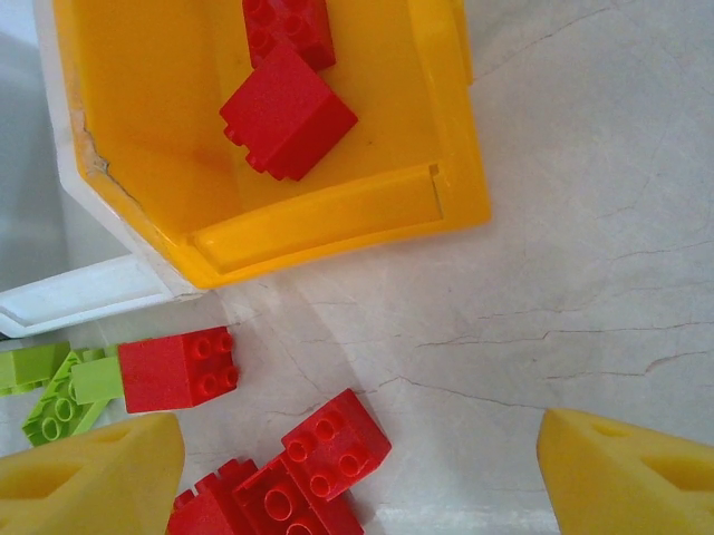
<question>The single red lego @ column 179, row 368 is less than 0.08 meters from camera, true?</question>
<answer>No</answer>
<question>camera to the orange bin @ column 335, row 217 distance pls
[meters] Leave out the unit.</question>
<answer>0.152</answer>
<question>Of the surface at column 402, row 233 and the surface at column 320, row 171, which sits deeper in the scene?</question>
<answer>surface at column 320, row 171</answer>
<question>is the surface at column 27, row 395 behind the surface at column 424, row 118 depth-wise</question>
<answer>Yes</answer>
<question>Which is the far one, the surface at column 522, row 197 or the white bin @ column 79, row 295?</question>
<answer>white bin @ column 79, row 295</answer>
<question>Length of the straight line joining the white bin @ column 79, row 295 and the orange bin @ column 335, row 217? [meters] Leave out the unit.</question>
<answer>0.128</answer>
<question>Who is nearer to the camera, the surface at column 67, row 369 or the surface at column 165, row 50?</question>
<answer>surface at column 165, row 50</answer>
